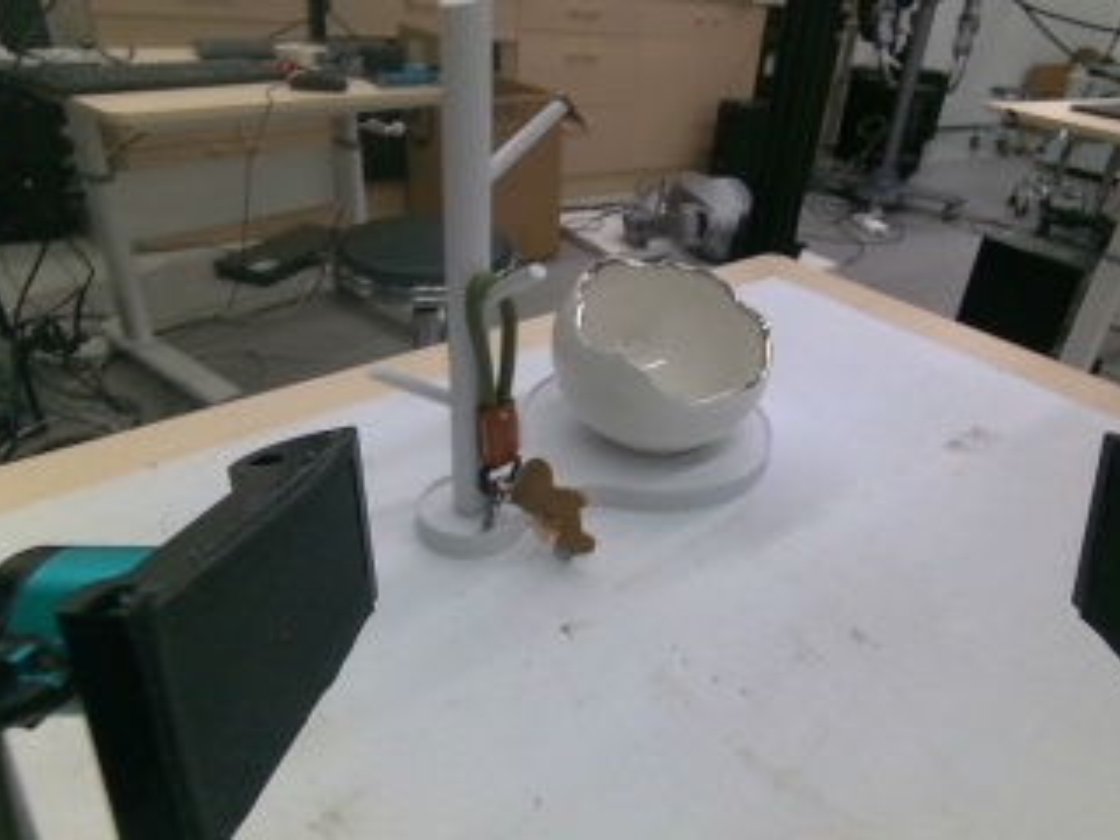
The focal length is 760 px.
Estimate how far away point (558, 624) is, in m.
0.371
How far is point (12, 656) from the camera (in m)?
0.067
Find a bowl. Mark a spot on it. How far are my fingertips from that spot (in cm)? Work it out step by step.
Where the fingertips would meet: pixel (712, 470), depth ≈ 11.4 cm
Bowl: pixel (659, 348), depth ≈ 51.1 cm
Ahead = object depth − fingertip depth = 51.1 − 11.4 = 39.7 cm
Right of the fingertips ≈ -0.2 cm
Down from the fingertips ≈ -5.6 cm
Total distance = √(ahead² + right² + down²) = √(39.7² + (-0.2)² + (-5.6)²) = 40.1 cm
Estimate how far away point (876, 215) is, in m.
3.560
